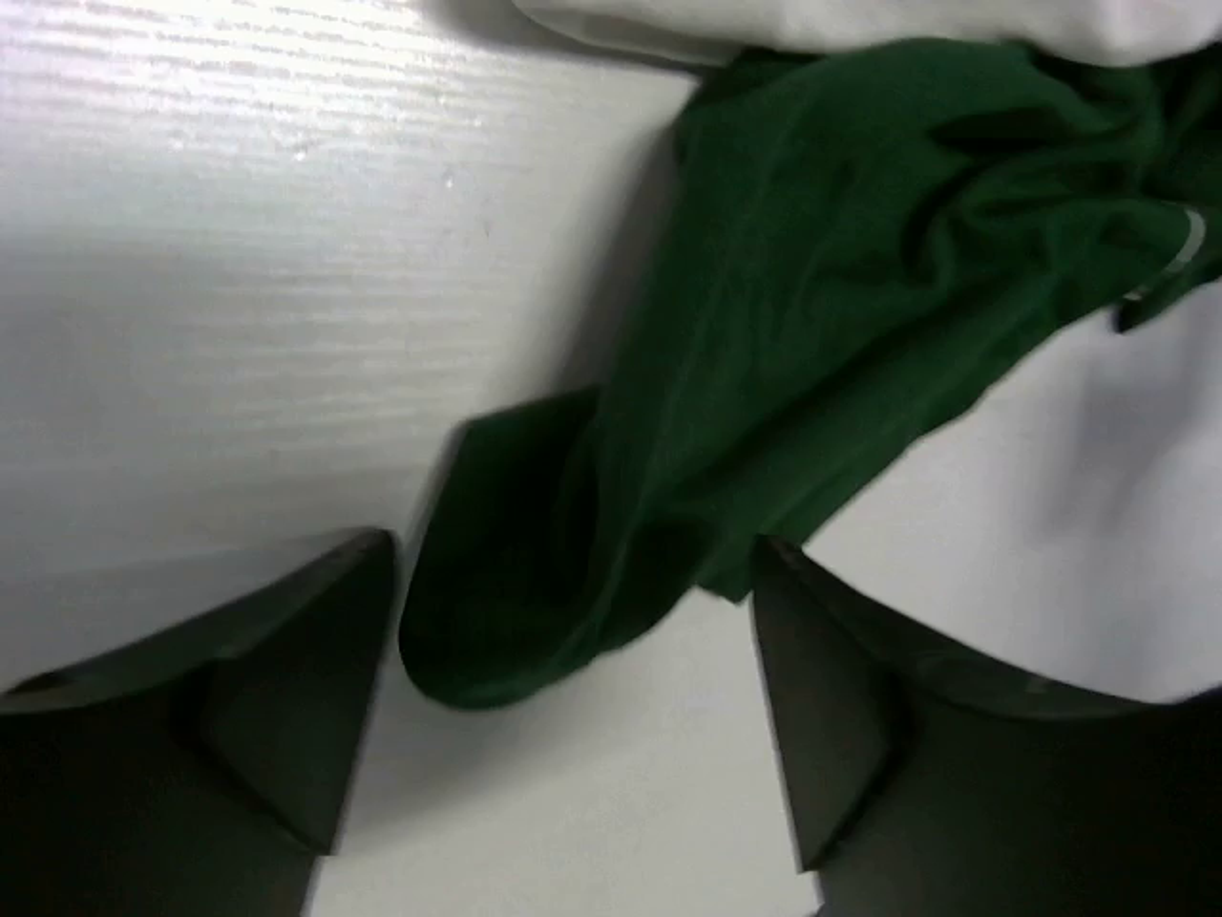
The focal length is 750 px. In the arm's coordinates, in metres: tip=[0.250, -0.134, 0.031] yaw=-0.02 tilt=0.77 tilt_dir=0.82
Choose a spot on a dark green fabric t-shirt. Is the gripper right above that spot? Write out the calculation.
Dark green fabric t-shirt: pixel (902, 211)
Spot straight below the gripper: (569, 550)
Error right in the picture ≈ 0.094 m
Error up in the picture ≈ 0.063 m
Picture right, in the arm's axes = (cos(yaw), sin(yaw)) = (cos(-0.02), sin(-0.02)) = (1.000, -0.020)
Picture up, in the arm's axes = (-sin(yaw), cos(yaw)) = (0.020, 1.000)
Move = error right × picture right + error up × picture up = 0.094 × (1.000, -0.020) + 0.063 × (0.020, 1.000) = (0.095, 0.061) m
Target = tip + move = (0.250, -0.134) + (0.095, 0.061) = (0.345, -0.073) m
Length of the move = √(0.095² + 0.061²) = 0.113 m
Lined up (within 0.02 m)? 0.113 ≥ 0.02, so no
